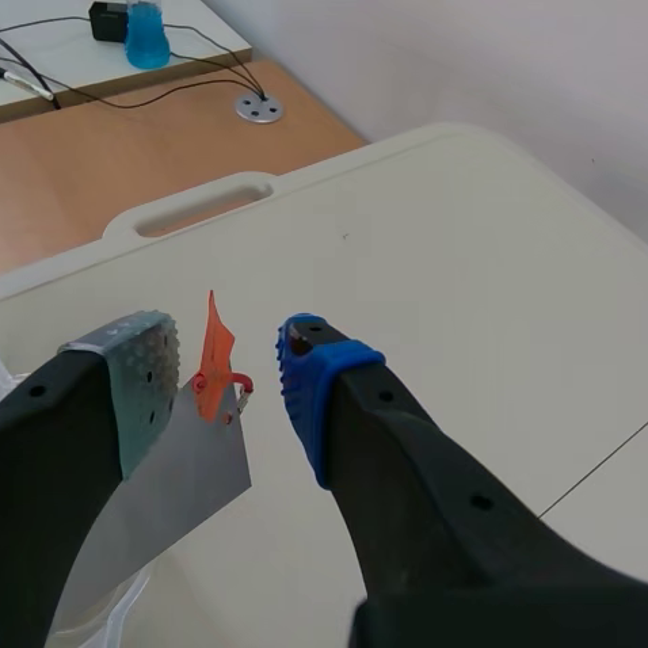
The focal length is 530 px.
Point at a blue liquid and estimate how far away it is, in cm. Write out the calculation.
Location: (148, 48)
Opposite edges: (126, 35), (164, 35)
Size in the image = 164 − 126 = 38 px
Real size ≈ 5.7 cm
Depth = focal length × real size / size in the image = 530 × 5.7 / 38 = 79.5 cm
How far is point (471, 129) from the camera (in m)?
0.444
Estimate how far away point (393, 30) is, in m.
0.666
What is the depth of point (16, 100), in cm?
73.0
